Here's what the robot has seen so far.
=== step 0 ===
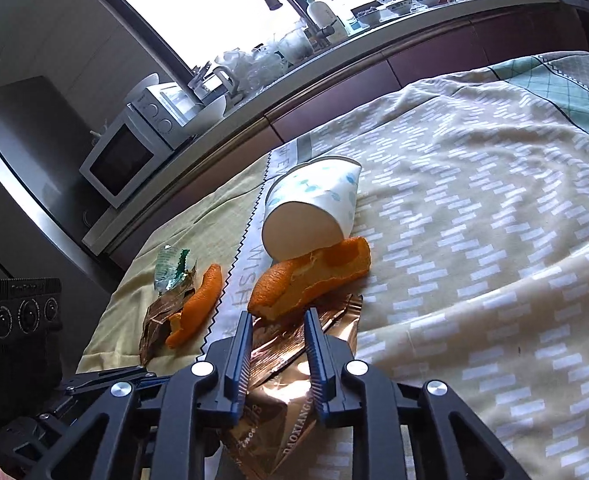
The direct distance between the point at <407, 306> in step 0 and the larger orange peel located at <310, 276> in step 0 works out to 55 millimetres.
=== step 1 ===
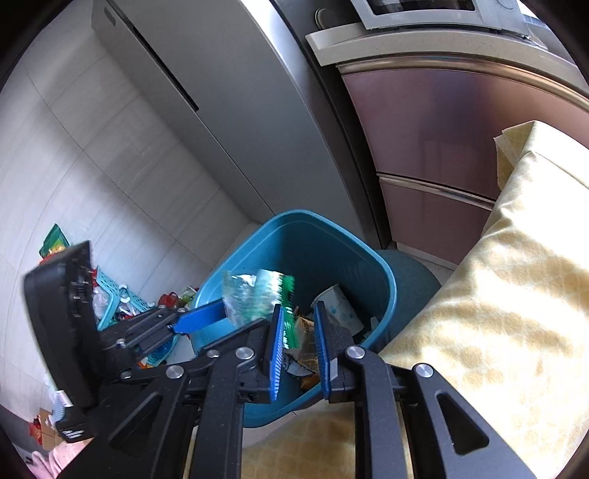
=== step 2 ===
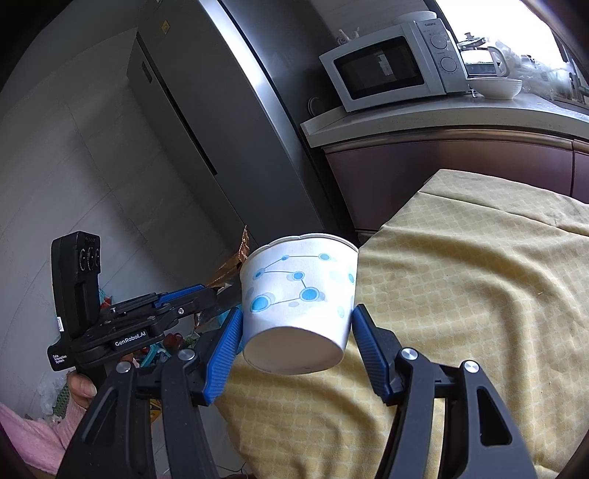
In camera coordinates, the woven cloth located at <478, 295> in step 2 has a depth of 141 millimetres.
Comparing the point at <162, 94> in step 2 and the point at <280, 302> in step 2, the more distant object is the point at <162, 94> in step 2.
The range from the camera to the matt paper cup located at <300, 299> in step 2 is 105 millimetres.
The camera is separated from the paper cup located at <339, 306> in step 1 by 320 millimetres.
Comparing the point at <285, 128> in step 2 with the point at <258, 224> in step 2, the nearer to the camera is the point at <285, 128> in step 2.
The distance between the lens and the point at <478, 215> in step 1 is 429 millimetres.
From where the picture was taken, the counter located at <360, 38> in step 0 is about 484 millimetres away.
